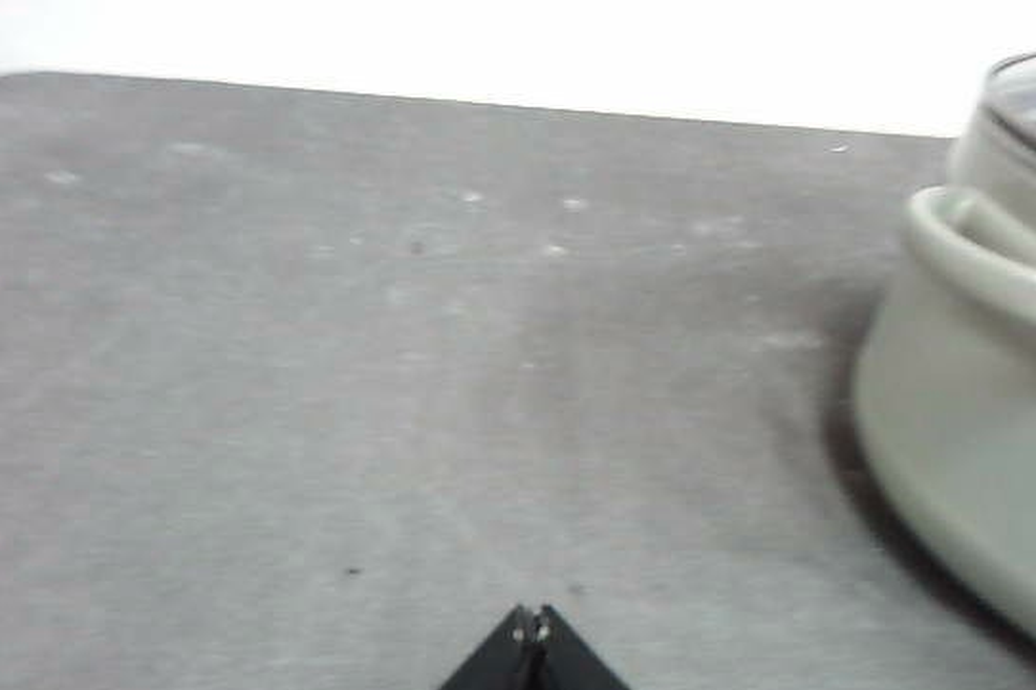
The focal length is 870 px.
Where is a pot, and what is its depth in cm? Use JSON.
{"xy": [1006, 440], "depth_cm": 24.3}
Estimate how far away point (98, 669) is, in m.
0.24
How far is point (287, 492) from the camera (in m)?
0.30
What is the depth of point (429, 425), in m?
0.34
